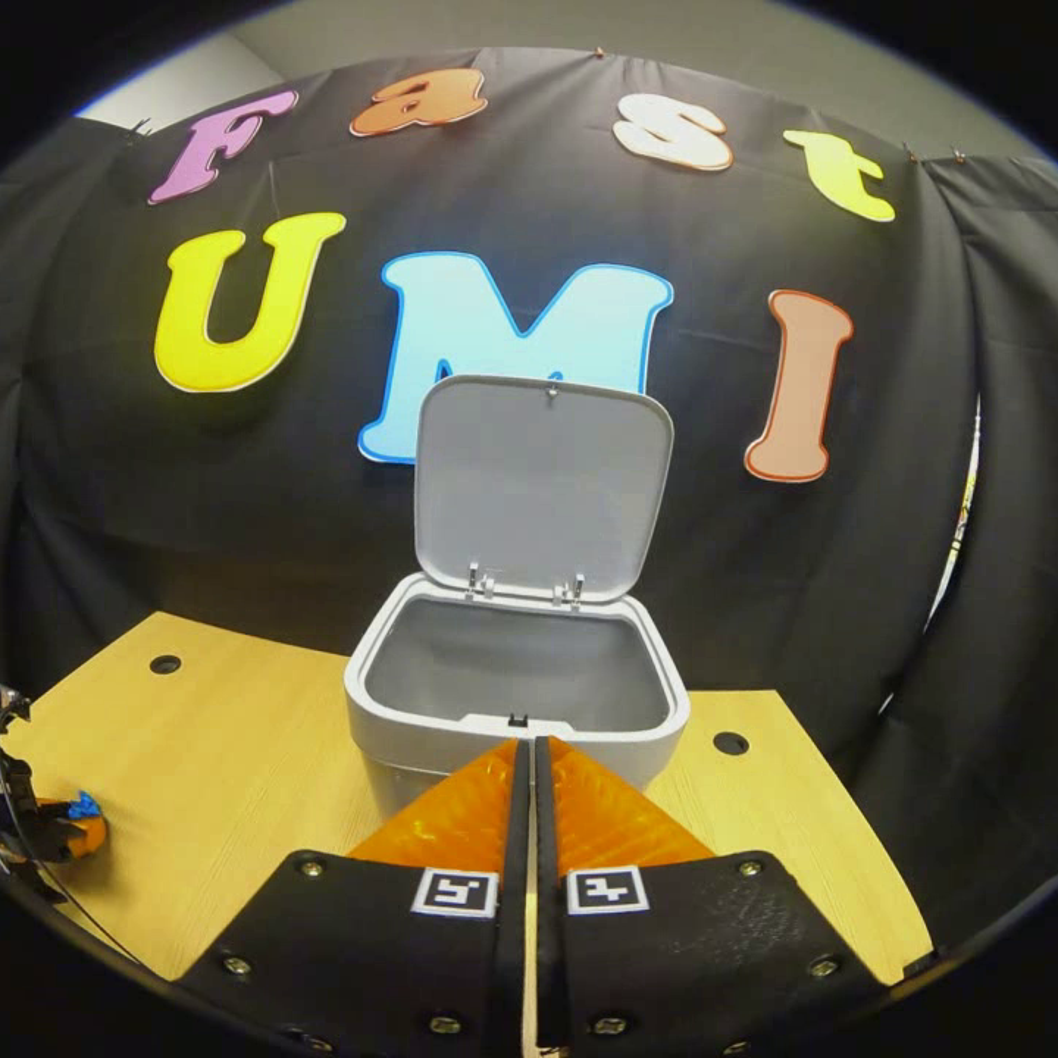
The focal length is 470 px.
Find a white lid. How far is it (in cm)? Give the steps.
Position in the image: (544, 465)
Edge pixels: (417, 478), (660, 499)
Size in pixels = sqrt((660 - 417)**2 + (499 - 478)**2) = 244 px
True size ~ 18.8 cm
Distance from the camera = focal length * true size / size in pixels = 470 * 18.8 / 244 = 36.2 cm
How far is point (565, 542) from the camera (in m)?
0.373
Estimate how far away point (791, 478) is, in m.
0.561
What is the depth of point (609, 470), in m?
0.345
